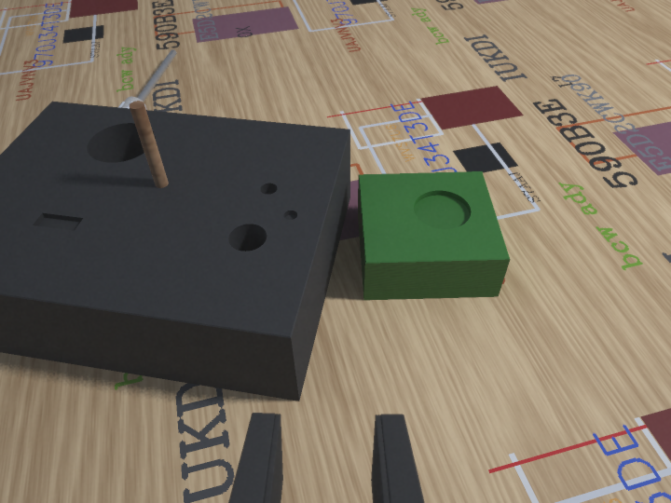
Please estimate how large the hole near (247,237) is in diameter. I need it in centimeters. 1.9
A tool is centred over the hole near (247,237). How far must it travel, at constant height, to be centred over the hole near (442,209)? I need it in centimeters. 11.1
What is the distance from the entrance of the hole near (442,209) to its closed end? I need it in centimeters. 0.4
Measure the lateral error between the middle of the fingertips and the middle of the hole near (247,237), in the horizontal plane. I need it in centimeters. 13.6
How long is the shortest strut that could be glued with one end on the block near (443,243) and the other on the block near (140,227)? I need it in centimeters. 0.7
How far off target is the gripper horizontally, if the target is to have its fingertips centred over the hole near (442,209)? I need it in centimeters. 18.3
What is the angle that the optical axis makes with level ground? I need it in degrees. 47
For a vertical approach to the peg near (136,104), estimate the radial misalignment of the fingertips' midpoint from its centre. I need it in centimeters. 19.3
